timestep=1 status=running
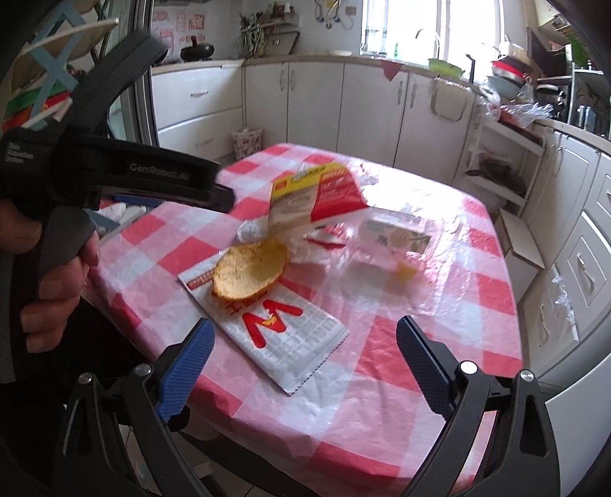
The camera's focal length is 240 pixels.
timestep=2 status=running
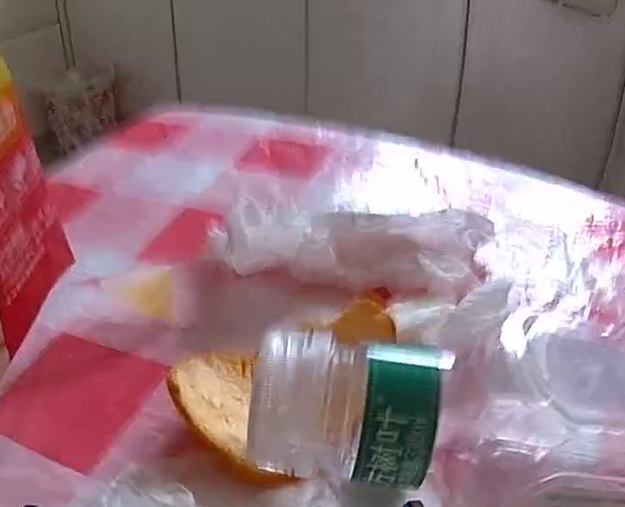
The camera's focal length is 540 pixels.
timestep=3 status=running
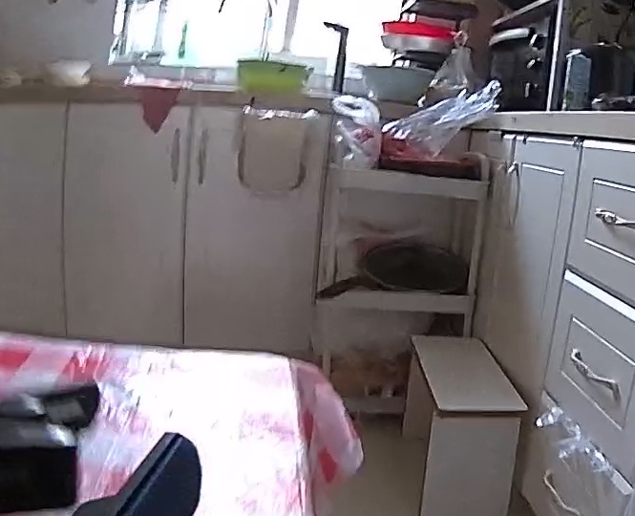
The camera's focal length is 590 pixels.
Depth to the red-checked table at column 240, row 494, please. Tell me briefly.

The depth is 45.5 cm.

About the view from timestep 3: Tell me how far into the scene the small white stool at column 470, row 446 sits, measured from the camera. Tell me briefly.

Somewhere near 101.7 cm.

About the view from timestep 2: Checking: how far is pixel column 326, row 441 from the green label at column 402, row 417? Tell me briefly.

2.0 cm

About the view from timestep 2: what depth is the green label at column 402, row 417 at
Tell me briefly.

Depth: 12.7 cm.

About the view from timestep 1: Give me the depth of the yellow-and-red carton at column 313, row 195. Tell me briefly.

23.9 cm from the camera.

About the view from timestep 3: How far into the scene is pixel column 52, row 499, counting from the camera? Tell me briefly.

I'd estimate 13.3 cm.

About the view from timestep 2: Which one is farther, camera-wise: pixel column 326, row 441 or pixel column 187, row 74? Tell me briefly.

Pixel column 187, row 74 is further away.

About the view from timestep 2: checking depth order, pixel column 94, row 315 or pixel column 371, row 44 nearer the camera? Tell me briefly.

Pixel column 94, row 315 is in front.

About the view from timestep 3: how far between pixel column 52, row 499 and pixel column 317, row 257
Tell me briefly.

Around 146.6 cm, point to point.

